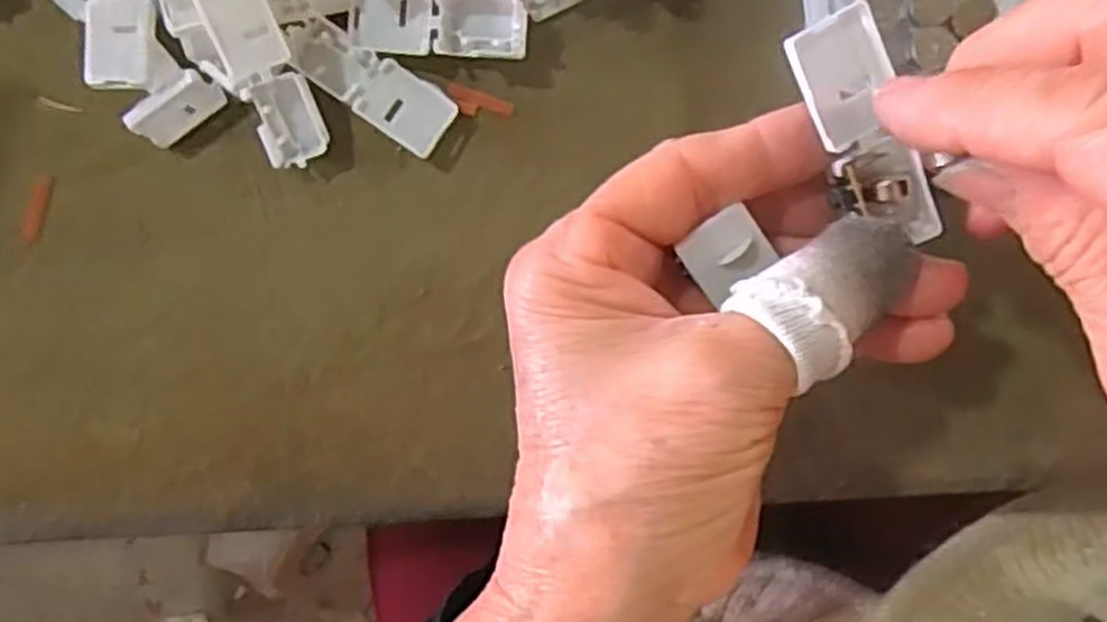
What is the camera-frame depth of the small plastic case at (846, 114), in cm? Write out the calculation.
Opposite edges: (830, 14), (915, 244)
Real size across the view ≈ 5.5 cm
Size in the image = √((915 − 830)² + (244 − 14)²) = 245 px
Focal length ≈ 870 px
Depth = focal length × real size / size in the image = 870 × 5.5 / 245 = 19.5 cm
